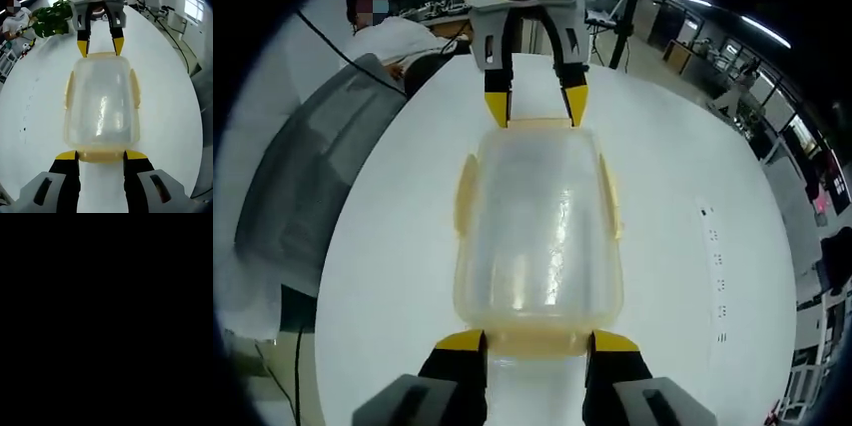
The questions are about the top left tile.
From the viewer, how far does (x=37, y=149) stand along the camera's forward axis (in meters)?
0.202

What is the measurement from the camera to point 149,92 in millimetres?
229

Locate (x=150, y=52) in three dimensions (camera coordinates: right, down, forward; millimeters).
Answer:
(168, -202, 285)

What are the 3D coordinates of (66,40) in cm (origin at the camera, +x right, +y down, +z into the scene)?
(-21.9, -37.9, 40.2)

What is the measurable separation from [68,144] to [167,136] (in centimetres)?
23.4

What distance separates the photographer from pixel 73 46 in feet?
1.161

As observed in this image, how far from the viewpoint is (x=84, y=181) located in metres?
0.164

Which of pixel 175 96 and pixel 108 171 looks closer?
pixel 108 171

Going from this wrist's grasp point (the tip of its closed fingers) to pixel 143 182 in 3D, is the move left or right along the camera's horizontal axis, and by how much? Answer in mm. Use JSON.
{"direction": "right", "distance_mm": 37}

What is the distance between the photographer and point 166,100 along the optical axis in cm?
21.6

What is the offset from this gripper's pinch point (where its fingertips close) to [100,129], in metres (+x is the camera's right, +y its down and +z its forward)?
(-0.003, -0.005, 0.062)

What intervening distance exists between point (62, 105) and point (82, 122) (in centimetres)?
9.4

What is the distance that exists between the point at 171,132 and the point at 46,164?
34.0 cm

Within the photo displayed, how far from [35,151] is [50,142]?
2.84 inches

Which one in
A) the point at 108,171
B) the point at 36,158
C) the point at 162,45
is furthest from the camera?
the point at 162,45

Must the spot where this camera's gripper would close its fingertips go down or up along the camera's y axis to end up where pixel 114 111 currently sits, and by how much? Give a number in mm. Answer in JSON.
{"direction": "up", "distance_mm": 41}

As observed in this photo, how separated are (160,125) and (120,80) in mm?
146

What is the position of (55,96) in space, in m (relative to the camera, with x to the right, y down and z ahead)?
(-0.158, -0.031, 0.259)

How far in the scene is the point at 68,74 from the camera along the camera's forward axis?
11.21 inches

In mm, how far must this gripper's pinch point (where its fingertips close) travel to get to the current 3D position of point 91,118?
78

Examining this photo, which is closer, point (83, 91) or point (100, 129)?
point (100, 129)

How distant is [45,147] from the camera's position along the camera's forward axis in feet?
0.668

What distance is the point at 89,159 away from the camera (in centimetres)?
10.6

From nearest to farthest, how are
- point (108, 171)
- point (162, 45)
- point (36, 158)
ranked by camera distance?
1. point (108, 171)
2. point (36, 158)
3. point (162, 45)

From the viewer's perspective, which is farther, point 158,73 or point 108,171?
point 158,73

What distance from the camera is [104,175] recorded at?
16.8 cm

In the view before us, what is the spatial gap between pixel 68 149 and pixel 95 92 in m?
0.153
